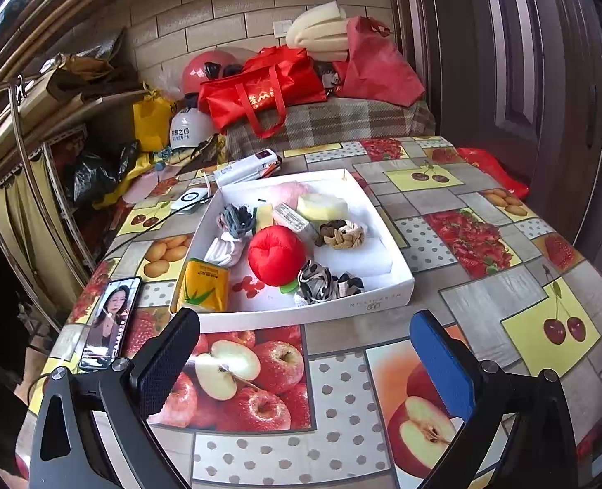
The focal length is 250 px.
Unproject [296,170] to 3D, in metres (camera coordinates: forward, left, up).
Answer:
(0.592, 0.011, 0.178)

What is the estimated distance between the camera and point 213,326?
0.788 feet

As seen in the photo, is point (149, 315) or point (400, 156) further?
point (400, 156)

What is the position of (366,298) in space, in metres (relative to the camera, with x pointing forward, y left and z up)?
(0.229, -0.061, -0.050)

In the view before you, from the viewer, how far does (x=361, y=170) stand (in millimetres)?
548

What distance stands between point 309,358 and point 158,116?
99.1 cm

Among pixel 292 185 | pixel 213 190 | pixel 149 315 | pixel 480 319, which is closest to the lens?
pixel 480 319

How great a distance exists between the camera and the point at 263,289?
0.968 feet

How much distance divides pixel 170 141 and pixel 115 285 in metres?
0.758

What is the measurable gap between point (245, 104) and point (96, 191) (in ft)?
2.291

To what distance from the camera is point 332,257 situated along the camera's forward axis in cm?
29.8

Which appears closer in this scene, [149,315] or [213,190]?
[149,315]

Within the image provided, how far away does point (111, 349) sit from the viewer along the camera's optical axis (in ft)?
0.730

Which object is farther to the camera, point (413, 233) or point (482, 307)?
point (413, 233)

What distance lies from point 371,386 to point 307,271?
0.122m

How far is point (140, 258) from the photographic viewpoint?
376 mm

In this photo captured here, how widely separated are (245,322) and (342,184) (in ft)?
1.048

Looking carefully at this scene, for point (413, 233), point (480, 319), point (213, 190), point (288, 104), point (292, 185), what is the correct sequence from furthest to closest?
point (288, 104), point (213, 190), point (292, 185), point (413, 233), point (480, 319)

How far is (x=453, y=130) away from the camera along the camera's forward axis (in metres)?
0.756

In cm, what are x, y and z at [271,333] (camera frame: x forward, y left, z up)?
(24.7, 3.1, -9.0)

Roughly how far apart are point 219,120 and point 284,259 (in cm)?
68.0

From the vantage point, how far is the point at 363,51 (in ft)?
2.060

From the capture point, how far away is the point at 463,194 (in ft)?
1.359
